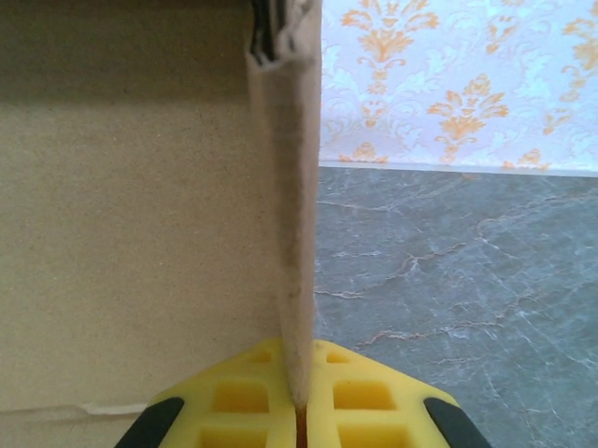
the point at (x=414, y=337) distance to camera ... 19.7 cm
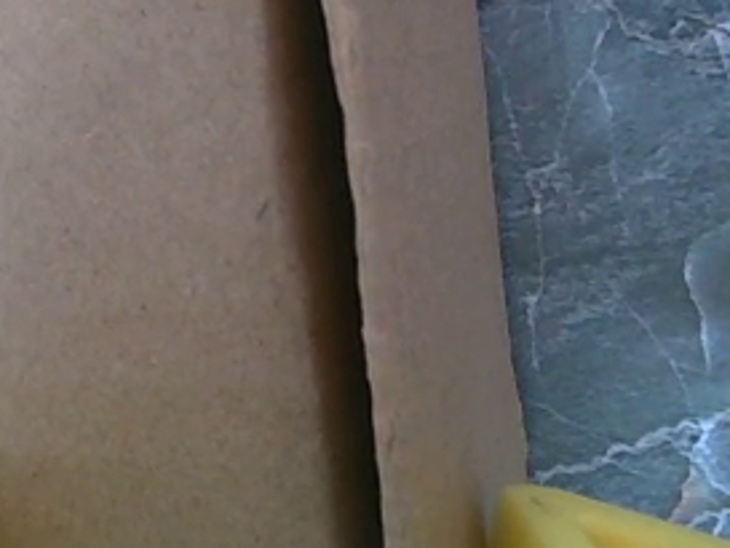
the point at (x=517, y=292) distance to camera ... 12.7 cm
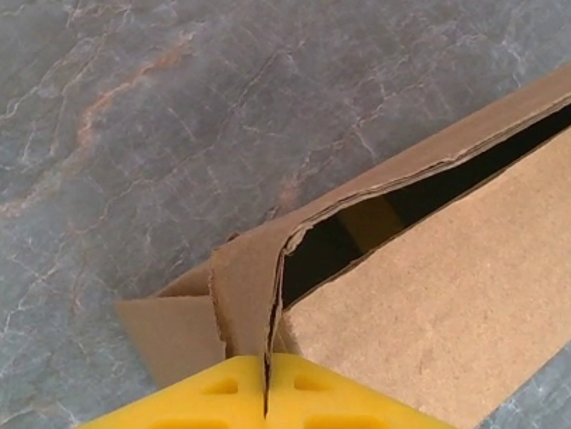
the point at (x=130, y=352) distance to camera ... 26.7 cm
